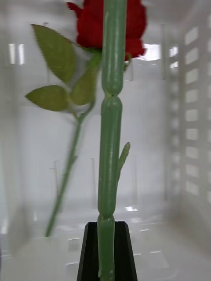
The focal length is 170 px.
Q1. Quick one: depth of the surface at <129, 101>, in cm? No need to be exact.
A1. ~24 centimeters

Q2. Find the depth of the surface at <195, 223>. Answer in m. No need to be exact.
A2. ~0.23 meters

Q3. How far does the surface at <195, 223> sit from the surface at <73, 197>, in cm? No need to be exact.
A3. ~17 centimeters

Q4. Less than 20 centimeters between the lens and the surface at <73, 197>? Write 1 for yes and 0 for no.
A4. 0

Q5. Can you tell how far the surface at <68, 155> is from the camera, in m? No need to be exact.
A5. ~0.23 meters

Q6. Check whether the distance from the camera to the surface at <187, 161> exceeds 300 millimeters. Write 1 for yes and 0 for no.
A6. 0

